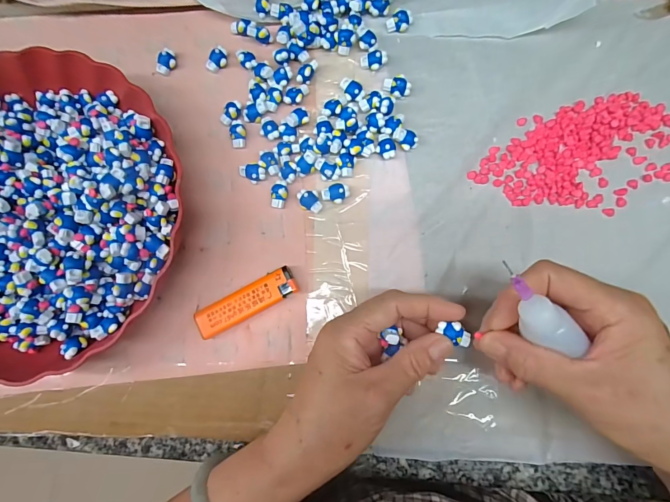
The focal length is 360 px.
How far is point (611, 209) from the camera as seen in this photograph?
273 mm

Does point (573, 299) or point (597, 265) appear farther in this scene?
point (597, 265)

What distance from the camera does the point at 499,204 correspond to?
28.0 centimetres

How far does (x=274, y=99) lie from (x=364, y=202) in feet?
0.378

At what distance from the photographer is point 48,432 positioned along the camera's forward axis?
11.26 inches

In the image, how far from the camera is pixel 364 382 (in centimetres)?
20.4

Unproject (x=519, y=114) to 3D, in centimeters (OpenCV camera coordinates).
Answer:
(14.8, -10.9, 28.8)

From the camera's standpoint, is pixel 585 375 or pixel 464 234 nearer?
pixel 585 375

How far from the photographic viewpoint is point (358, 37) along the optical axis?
11.73 inches

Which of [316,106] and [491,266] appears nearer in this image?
[491,266]

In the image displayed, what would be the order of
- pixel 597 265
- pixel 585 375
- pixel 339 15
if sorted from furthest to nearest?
pixel 339 15, pixel 597 265, pixel 585 375

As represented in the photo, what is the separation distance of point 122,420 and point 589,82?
457mm

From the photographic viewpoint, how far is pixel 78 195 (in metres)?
0.259

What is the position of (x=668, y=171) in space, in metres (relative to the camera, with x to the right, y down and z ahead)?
(0.254, -0.061, 0.273)

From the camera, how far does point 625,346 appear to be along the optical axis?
17.6 cm

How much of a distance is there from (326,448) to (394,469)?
10.4 centimetres

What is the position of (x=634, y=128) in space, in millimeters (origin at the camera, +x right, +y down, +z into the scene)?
(233, -95, 280)

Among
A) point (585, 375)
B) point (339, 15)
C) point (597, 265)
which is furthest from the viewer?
point (339, 15)

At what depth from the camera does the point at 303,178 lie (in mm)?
295

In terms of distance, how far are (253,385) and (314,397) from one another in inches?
3.55

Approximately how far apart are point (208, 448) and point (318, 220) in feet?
0.651

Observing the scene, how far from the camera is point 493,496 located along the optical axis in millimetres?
291

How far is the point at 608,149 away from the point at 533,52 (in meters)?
0.097
